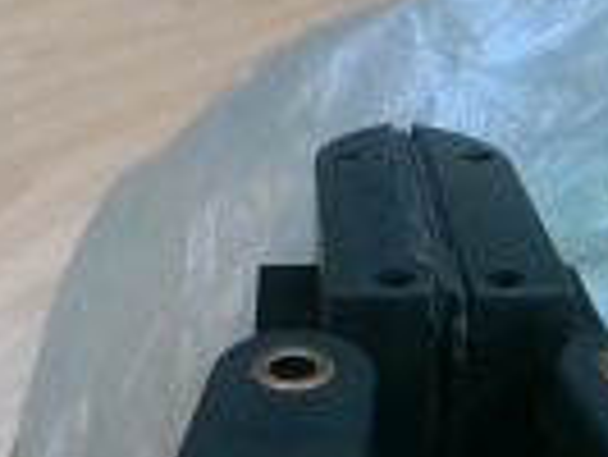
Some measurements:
estimated 3D distance, point (249, 57) to point (34, 308) (centimeters):
16.0
point (249, 57) distance from viewpoint (centimeters):
42.8
point (25, 111) distance from viewpoint (centimeters):
38.3
measured depth of point (157, 116) (centimeters):
39.2
